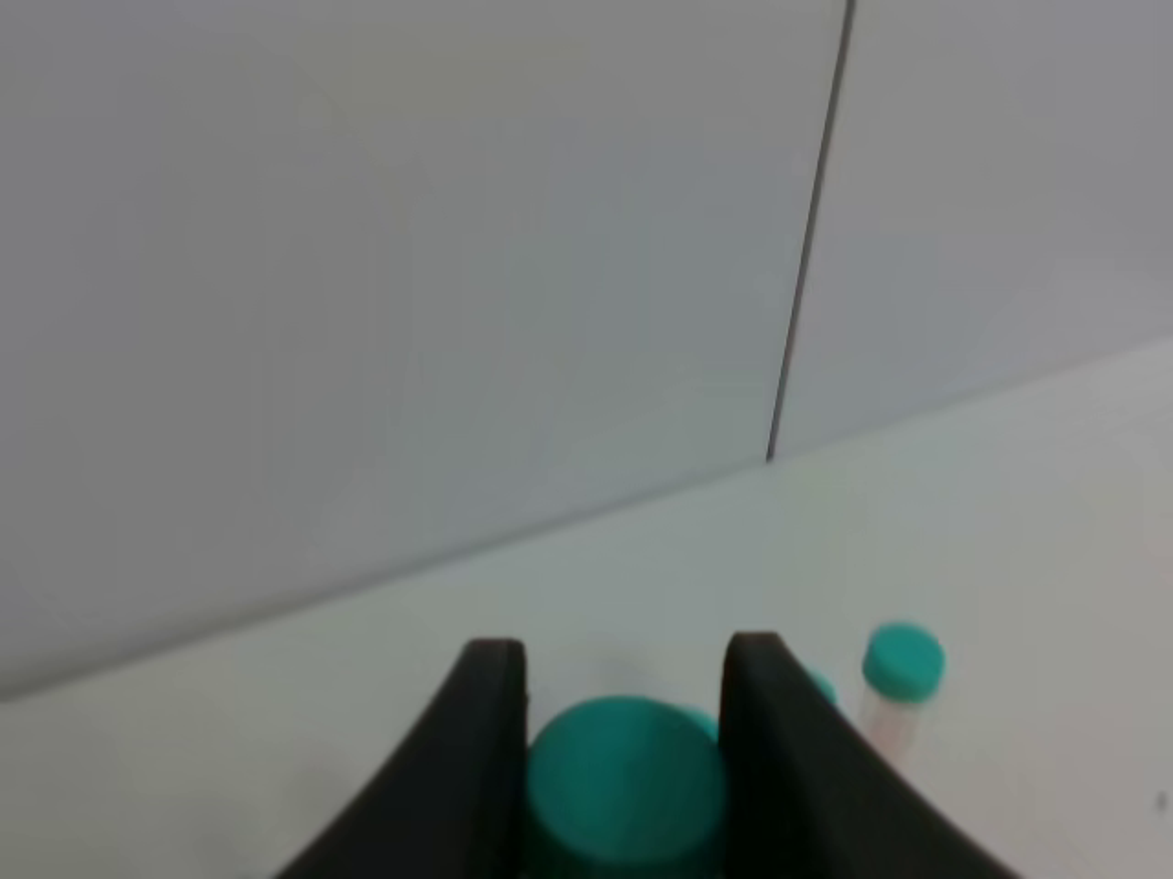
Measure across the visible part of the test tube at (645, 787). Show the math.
True size ≈ 1.9 cm
Opposite edges: (526, 787), (726, 787)
Size in the image = 726 − 526 = 200 px
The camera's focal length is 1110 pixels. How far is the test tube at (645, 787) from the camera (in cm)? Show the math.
Depth = focal length × true size / size in the image = 1110 × 1.9 / 200 = 10.5 cm
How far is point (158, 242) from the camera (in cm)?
34.5
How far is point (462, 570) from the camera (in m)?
0.481
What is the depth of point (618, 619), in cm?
46.3
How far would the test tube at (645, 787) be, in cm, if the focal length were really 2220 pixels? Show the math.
Depth = focal length × true size / size in the image = 2220 × 1.9 / 200 = 21.1 cm
